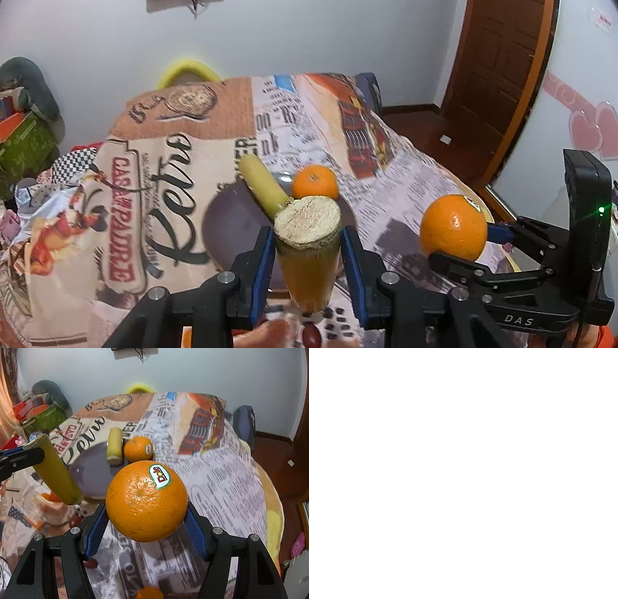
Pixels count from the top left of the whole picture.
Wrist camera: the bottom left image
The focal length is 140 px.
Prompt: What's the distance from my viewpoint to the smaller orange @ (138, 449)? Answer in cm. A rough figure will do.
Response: 27 cm

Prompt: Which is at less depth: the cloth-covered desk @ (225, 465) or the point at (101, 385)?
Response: the cloth-covered desk @ (225, 465)

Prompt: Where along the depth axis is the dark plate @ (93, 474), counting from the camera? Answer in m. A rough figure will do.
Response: 0.28 m

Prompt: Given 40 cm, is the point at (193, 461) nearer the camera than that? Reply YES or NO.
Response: YES

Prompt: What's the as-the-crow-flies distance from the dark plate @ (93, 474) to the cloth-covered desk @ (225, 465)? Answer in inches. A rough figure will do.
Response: 12 in

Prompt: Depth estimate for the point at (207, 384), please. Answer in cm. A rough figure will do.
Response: 102 cm

